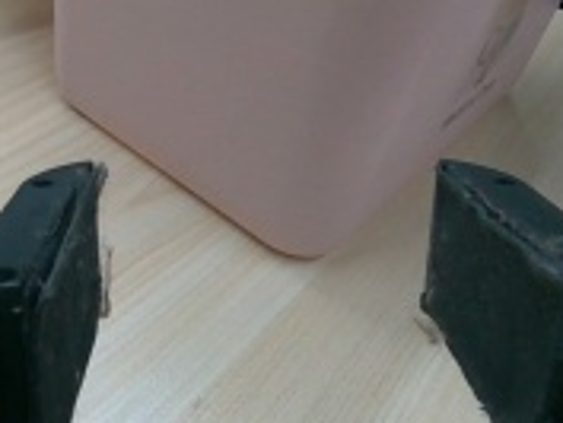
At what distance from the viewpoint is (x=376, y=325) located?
0.782 feet

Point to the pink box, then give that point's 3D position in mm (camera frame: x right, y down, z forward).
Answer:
(252, 52), at (-9, -49, 209)

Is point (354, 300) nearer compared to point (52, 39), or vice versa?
point (354, 300)

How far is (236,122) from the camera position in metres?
0.228

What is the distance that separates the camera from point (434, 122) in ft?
0.860

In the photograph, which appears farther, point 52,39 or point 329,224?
point 52,39

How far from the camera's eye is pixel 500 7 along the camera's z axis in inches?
9.38

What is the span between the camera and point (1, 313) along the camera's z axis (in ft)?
0.223

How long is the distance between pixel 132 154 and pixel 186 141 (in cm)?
3.5

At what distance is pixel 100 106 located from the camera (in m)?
0.271

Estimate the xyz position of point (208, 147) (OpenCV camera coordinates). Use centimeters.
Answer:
(-2.6, -2.3, 24.3)

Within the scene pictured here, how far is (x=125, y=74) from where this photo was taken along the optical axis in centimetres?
25.2

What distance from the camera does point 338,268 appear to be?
0.254 metres

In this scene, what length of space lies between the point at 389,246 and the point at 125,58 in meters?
0.122

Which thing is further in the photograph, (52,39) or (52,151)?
(52,39)

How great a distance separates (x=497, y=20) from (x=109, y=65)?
0.142 meters

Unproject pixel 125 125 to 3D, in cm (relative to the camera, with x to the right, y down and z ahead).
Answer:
(-6.2, -3.4, 26.7)

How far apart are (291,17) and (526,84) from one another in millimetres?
245
